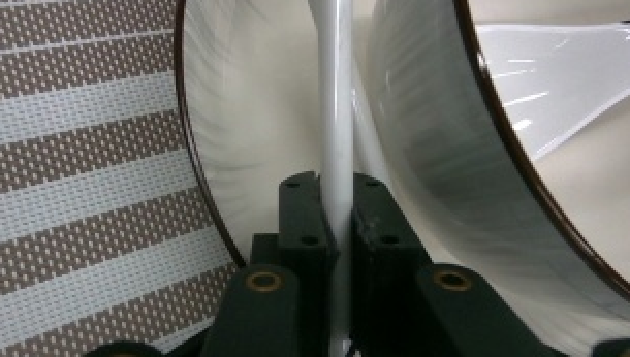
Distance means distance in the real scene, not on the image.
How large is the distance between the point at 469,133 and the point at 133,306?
0.087m

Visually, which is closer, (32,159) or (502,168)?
(502,168)

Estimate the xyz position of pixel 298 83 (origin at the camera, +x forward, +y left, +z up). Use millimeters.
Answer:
(136, 5, 29)

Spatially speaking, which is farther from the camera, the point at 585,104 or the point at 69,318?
the point at 585,104

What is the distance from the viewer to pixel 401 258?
0.077m

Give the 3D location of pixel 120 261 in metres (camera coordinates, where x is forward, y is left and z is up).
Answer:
(0.110, 0.049, -0.021)

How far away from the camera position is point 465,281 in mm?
72

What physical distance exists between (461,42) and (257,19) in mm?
73

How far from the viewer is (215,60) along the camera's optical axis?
0.114m

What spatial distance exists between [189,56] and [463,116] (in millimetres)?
59

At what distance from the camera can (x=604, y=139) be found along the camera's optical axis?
15.2 cm

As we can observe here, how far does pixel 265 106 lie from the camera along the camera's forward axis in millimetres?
127

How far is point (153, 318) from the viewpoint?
110 millimetres

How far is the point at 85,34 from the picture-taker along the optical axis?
0.385 ft

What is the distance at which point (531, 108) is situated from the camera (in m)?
0.129

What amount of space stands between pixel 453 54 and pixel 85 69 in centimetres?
9.3

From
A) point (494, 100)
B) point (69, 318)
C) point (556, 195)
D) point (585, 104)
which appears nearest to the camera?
point (494, 100)

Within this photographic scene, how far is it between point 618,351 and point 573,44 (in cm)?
9.6

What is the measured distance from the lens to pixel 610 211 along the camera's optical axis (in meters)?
0.141

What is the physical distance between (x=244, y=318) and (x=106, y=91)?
0.272 ft

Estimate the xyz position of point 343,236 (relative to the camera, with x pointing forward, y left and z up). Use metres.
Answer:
(0.087, -0.005, -0.011)

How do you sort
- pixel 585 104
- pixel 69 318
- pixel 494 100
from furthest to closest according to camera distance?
pixel 585 104 > pixel 69 318 > pixel 494 100

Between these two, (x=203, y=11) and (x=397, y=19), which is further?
(x=203, y=11)
